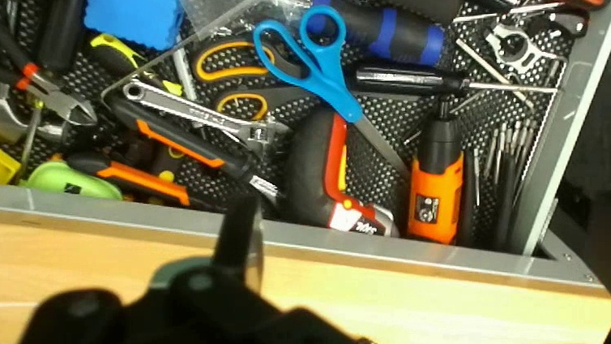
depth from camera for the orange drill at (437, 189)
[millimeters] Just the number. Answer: 565
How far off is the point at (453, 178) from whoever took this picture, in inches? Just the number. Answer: 22.2
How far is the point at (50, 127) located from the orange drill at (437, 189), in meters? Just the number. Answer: 0.360
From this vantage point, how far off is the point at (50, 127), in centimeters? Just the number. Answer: 55.5
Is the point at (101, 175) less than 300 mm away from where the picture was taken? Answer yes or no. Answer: No
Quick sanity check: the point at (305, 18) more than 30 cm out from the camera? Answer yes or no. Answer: Yes
